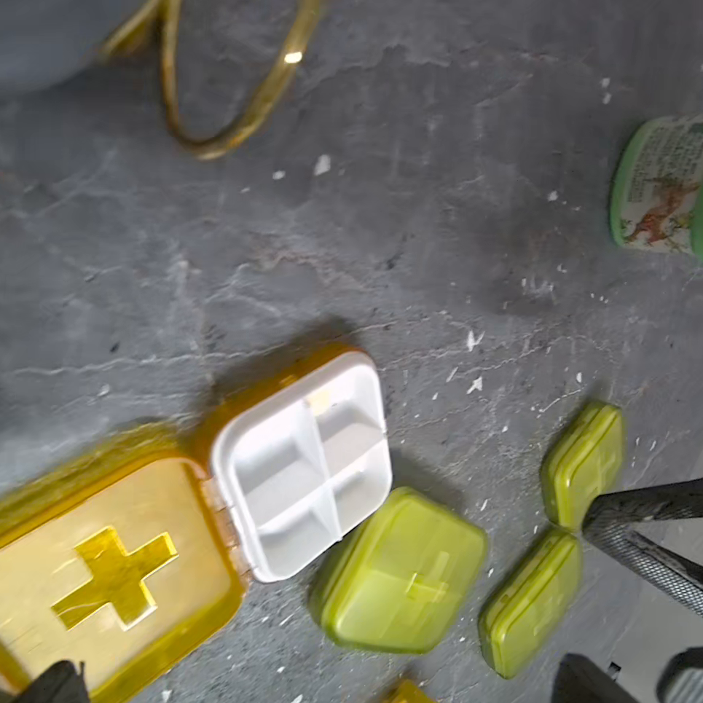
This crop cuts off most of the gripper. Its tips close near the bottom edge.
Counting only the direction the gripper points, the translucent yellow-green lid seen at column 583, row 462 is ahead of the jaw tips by 19.5 cm.
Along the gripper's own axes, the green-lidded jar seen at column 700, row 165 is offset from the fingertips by 17.7 cm right, 8.2 cm up and 18.7 cm forward.
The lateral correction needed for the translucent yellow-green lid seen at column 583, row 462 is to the right.
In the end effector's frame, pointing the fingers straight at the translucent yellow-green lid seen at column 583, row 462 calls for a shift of 16.5 cm right and 7.3 cm down.
